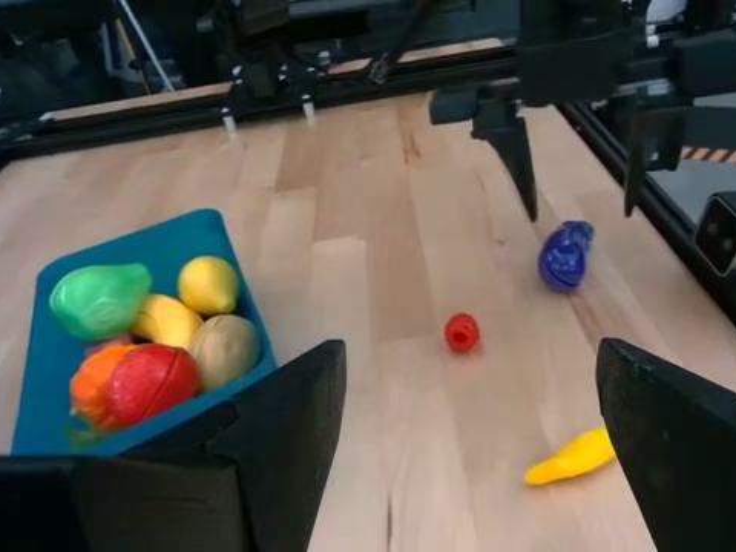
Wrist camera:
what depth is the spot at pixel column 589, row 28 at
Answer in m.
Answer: 0.260
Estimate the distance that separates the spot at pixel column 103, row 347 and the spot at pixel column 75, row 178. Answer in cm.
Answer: 39.0
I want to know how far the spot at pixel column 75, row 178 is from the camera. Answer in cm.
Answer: 64.0
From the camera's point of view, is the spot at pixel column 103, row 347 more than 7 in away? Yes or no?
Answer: Yes
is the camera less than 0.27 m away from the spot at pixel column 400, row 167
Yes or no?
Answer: No
